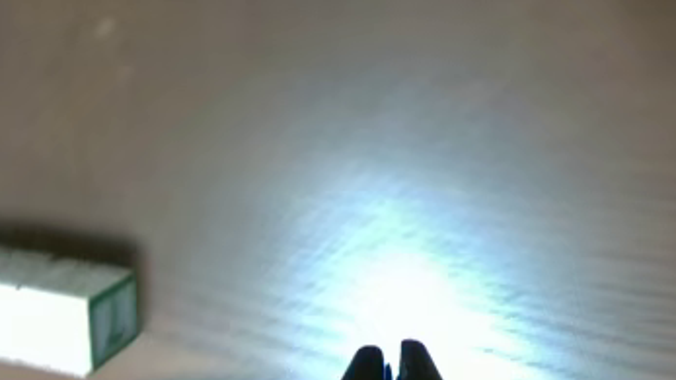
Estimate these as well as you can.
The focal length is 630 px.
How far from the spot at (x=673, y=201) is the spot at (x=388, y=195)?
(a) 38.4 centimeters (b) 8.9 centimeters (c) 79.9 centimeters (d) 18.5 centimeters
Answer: b
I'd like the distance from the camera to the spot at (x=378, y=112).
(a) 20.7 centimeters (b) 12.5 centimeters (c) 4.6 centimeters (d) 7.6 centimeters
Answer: a
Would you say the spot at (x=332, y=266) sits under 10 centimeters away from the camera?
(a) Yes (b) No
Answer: b
